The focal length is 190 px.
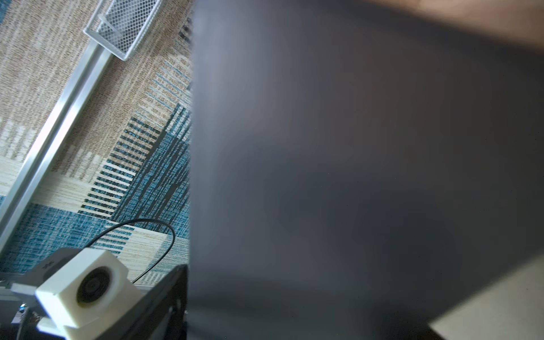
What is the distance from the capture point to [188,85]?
0.429 metres

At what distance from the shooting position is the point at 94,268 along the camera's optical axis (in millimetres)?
119

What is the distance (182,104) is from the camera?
440mm

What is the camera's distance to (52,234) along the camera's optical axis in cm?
42.6

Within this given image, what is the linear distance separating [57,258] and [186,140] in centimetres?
38.5

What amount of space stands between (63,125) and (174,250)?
0.398 metres

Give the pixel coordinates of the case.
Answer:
(353,147)

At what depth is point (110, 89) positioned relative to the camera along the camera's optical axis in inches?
14.70

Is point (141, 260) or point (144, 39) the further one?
point (141, 260)

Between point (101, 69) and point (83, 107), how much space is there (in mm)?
76

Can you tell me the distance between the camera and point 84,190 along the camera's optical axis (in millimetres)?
421

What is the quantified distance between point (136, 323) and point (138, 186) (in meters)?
0.492

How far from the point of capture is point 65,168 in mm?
390

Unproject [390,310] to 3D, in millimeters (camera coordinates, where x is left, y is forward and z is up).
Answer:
(-44, 68, -47)

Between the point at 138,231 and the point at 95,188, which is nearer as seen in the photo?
the point at 95,188

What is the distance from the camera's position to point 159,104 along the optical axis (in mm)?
419

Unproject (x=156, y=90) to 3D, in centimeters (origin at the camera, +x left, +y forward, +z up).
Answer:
(23.9, 40.6, 15.5)

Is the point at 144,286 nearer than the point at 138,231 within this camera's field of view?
No
